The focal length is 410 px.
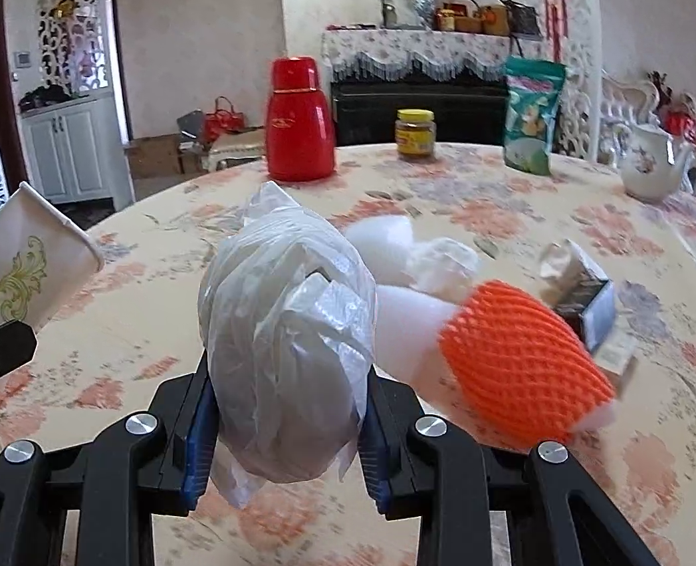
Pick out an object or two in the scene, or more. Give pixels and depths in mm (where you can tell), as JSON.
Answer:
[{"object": "paper bag", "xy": [22, 275], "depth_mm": 134}, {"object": "white teapot", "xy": [654, 168]}, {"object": "torn small carton", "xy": [581, 294], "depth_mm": 308}, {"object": "green snack pouch", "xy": [534, 115], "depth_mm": 725}, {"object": "orange foam net", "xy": [521, 368]}]

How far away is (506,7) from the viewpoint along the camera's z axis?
211.1cm

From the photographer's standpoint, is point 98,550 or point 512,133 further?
point 512,133

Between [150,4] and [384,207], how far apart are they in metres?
4.06

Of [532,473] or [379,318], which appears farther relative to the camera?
[379,318]

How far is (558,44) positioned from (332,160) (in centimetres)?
230.5

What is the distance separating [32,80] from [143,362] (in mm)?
3643

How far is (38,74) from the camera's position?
2.41m

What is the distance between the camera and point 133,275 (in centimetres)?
42.5

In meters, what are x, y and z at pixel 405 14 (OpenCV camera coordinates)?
(0.449, -1.763, 2.312)

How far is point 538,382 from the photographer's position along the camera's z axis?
0.21 m

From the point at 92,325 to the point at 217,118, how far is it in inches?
148.04

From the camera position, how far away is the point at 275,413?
0.09m

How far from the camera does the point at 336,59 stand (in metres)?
2.18

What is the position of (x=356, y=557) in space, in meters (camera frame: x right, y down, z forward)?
(0.010, 0.139, 0.175)

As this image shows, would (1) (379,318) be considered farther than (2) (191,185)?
No

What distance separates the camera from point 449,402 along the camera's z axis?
0.27m

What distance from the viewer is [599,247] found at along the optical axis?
478mm
